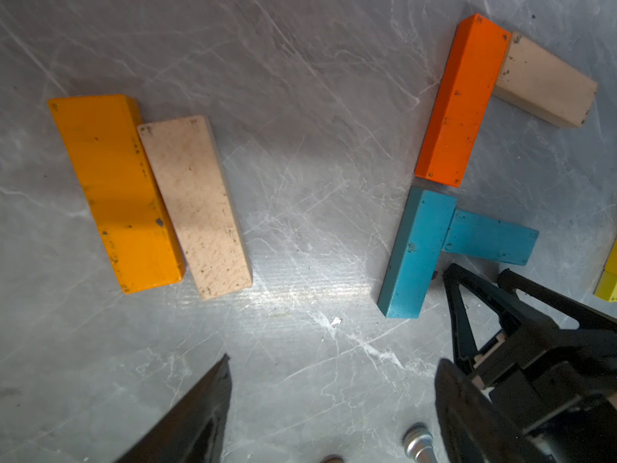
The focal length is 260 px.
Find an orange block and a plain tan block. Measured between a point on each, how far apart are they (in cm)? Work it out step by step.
Orange block: pixel (481, 39), depth ≈ 15.0 cm
Plain tan block: pixel (180, 147), depth ≈ 12.3 cm
Gap in the image plane ≈ 17.2 cm
Depth gap = 15.0 - 12.3 = 2.7 cm
Straight-line distance = √(gap in the image plane² + depth gap²) = √(17.2² + 2.7²) = 17.4 cm
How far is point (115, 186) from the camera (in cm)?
12.0
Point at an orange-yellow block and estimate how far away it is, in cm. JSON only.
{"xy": [95, 121], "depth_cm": 11.2}
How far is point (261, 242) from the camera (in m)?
0.162
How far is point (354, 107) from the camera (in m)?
0.155
